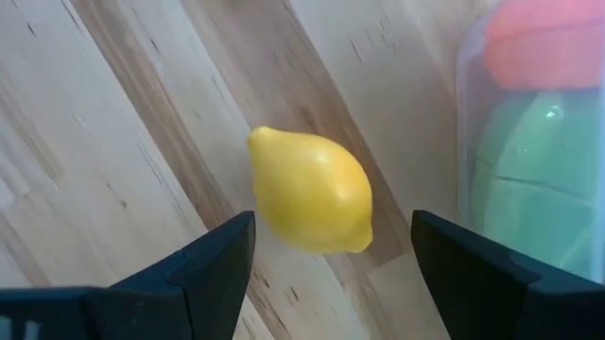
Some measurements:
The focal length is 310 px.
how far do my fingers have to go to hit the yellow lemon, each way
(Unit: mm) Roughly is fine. 8 millimetres to the left, 11 millimetres up and 4 millimetres forward in the hand's frame.
